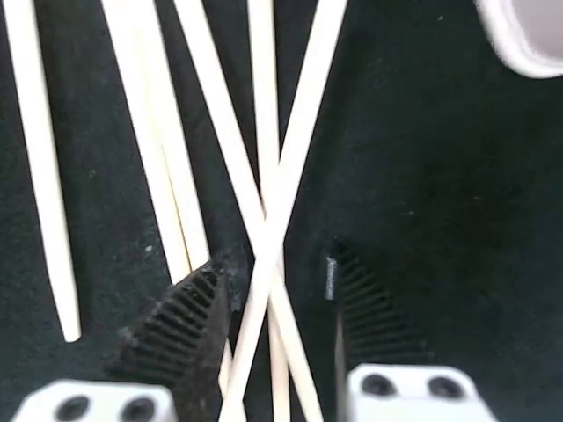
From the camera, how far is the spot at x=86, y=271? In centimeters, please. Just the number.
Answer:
11.6
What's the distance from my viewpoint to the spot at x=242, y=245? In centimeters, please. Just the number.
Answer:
12.0
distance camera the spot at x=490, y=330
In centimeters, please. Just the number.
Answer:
14.2
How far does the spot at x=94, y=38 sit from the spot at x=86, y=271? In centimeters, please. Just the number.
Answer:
6.4
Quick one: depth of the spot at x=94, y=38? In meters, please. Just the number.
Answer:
0.099
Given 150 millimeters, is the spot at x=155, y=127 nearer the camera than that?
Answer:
Yes.
